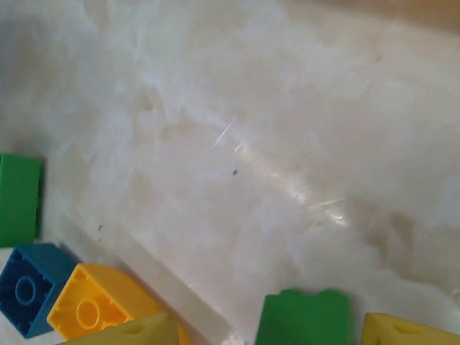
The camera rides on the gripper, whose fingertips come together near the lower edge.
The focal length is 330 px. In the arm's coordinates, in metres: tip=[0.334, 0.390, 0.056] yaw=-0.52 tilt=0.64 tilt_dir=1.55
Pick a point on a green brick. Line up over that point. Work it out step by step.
Green brick: at (301, 344)
Spot straight below the gripper: (291, 312)
Error right in the image ≈ 0.005 m
Error up in the image ≈ -0.009 m
Image right, in the arm's axes = (cos(yaw), sin(yaw)) = (cos(-0.52), sin(-0.52)) = (0.868, -0.497)
Image up, in the arm's axes = (-sin(yaw), cos(yaw)) = (0.497, 0.868)
Move = error right · image right + error up · image up = 0.005 · (0.868, -0.497) + (-0.009) · (0.497, 0.868) = (0.000, -0.010) m
Goal = tip + move = (0.334, 0.390) + (0.000, -0.010) = (0.334, 0.380) m
Distance to move = √(0.000² + (-0.010)²) = 0.010 m
Already lined up (within 0.02 m)? 0.010 < 0.02, so yes
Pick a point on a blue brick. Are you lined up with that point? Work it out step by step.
Blue brick: at (28, 286)
Spot straight below the gripper: (291, 312)
Error right in the image ≈ -0.130 m
Error up in the image ≈ 0.002 m
Image right, in the arm's axes = (cos(yaw), sin(yaw)) = (cos(-0.52), sin(-0.52)) = (0.868, -0.497)
Image up, in the arm's axes = (-sin(yaw), cos(yaw)) = (0.497, 0.868)
Move = error right · image right + error up · image up = -0.130 · (0.868, -0.497) + 0.002 · (0.497, 0.868) = (-0.112, 0.066) m
Goal = tip + move = (0.334, 0.390) + (-0.112, 0.066) = (0.222, 0.456) m
Distance to move = √((-0.112)² + 0.066²) = 0.130 m
Lined up (within 0.02 m)? 0.130 ≥ 0.02, so no
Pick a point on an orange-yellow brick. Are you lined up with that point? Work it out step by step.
Orange-yellow brick: at (96, 306)
Spot straight below the gripper: (291, 312)
Error right in the image ≈ -0.086 m
Error up in the image ≈ -0.003 m
Image right, in the arm's axes = (cos(yaw), sin(yaw)) = (cos(-0.52), sin(-0.52)) = (0.868, -0.497)
Image up, in the arm's axes = (-sin(yaw), cos(yaw)) = (0.497, 0.868)
Move = error right · image right + error up · image up = -0.086 · (0.868, -0.497) + (-0.003) · (0.497, 0.868) = (-0.076, 0.040) m
Goal = tip + move = (0.334, 0.390) + (-0.076, 0.040) = (0.258, 0.430) m
Distance to move = √((-0.076)² + 0.040²) = 0.086 m
Lined up (within 0.02 m)? 0.086 ≥ 0.02, so no
